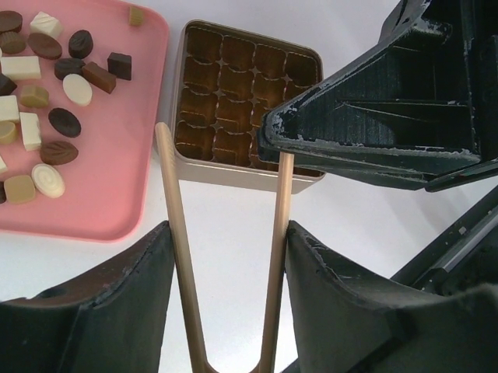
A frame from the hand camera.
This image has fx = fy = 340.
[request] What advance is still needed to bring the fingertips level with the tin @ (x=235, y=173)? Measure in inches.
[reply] Approx. 6.4in.
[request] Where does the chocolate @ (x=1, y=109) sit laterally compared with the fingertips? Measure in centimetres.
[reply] That's 23.1cm to the left.
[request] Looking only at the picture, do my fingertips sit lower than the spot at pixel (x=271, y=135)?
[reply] Yes.
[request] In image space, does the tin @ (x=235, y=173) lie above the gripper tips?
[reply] Yes.
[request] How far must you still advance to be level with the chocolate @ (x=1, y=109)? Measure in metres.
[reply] The chocolate @ (x=1, y=109) is 0.195m ahead.
